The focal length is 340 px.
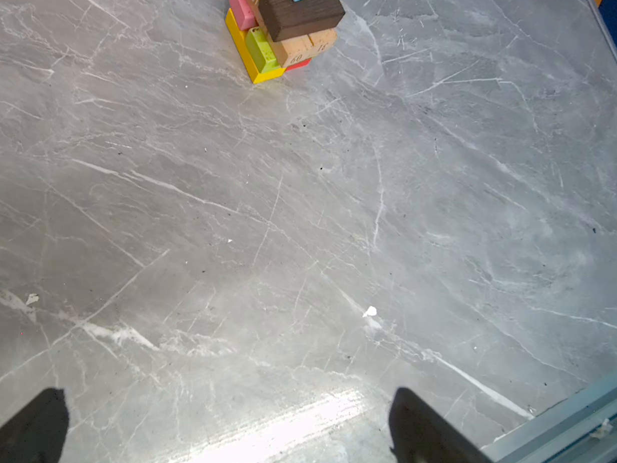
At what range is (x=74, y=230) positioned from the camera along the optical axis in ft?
0.654

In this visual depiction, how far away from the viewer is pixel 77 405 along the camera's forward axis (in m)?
0.186

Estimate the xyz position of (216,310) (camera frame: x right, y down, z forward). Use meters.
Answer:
(-0.067, 0.053, 0.236)

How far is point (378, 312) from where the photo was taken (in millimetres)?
298

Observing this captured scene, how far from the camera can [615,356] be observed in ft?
1.359

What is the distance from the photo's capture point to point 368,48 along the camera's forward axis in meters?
0.351

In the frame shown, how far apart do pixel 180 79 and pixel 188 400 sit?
0.739 ft

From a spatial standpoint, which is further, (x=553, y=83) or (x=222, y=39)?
(x=553, y=83)

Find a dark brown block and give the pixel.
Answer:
[299,11]

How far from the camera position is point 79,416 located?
186mm

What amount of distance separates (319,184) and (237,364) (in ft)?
0.488

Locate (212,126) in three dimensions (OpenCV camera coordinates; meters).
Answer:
(-0.078, -0.080, 0.259)

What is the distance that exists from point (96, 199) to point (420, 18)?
375 millimetres

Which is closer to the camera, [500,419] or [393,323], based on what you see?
[393,323]

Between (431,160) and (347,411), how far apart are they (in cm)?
22.6

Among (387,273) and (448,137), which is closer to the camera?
(387,273)

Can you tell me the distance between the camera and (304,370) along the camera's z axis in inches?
10.23

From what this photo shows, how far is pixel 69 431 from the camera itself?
182 mm
